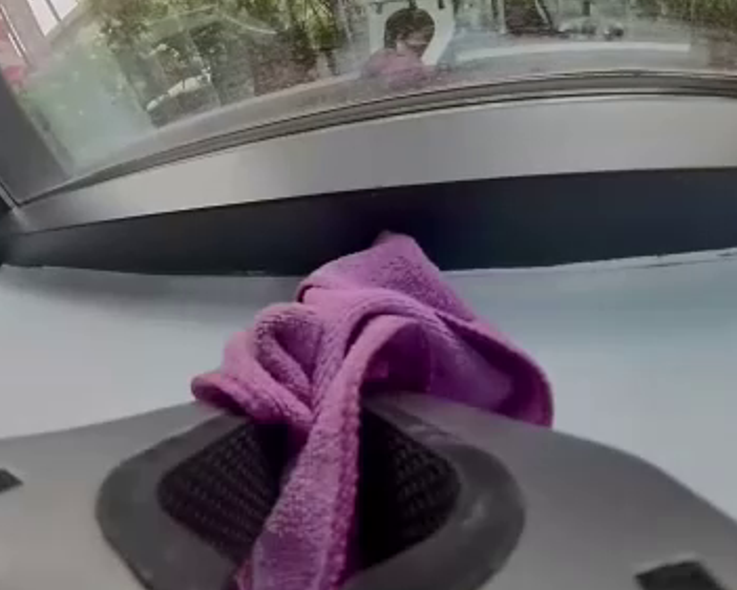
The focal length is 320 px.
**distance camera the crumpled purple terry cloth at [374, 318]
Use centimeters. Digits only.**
10.1

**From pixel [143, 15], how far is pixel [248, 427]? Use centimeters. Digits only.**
27.3

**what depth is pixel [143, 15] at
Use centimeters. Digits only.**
13.6

